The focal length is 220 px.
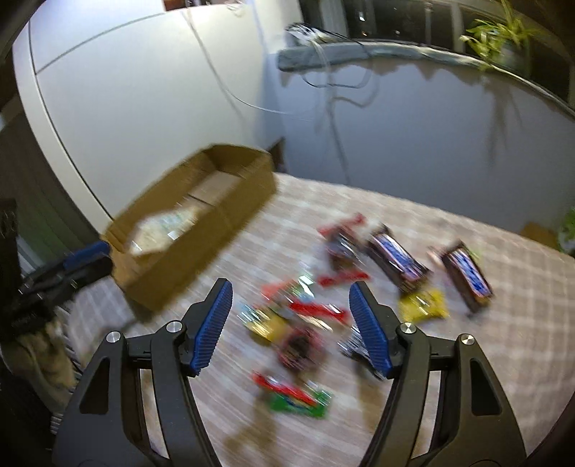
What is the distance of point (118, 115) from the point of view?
287mm

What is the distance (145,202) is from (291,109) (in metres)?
0.567

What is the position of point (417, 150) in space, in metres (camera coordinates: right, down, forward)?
(0.379, -0.226, 0.549)

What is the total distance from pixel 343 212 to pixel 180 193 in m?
0.280

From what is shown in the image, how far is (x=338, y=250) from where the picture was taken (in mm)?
204

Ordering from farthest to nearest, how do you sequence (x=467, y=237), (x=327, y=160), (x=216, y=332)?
(x=327, y=160)
(x=467, y=237)
(x=216, y=332)

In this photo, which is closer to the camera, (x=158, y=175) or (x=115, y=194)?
(x=115, y=194)

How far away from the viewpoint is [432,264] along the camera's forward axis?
200 mm

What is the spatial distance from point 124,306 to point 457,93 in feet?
2.661

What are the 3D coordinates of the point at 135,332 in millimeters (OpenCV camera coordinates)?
(-191, 132, 203)

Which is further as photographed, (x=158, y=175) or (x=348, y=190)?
(x=158, y=175)

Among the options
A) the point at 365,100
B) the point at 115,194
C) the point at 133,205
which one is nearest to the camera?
the point at 133,205

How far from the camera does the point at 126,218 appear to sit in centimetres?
29.3

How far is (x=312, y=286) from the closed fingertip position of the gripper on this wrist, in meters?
0.094

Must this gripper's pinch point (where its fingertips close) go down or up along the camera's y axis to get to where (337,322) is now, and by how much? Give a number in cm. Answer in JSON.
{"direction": "down", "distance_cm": 4.8}

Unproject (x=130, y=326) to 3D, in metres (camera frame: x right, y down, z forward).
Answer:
(-0.203, 0.128, 0.210)

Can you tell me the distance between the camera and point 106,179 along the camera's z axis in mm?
308

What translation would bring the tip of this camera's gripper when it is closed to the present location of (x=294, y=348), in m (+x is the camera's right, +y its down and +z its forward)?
(0.003, 0.058, 0.024)

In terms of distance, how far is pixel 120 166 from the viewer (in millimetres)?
328

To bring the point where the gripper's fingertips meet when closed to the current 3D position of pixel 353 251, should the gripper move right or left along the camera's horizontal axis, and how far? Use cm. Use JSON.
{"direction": "right", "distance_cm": 6.1}

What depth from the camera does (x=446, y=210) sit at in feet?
2.014

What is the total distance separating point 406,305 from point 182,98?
21.70 inches

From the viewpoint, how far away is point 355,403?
131mm

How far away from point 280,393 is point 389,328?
125 millimetres

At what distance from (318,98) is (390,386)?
70.9cm

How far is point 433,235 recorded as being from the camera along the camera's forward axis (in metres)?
0.223

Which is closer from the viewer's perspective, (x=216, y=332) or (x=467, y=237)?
(x=216, y=332)
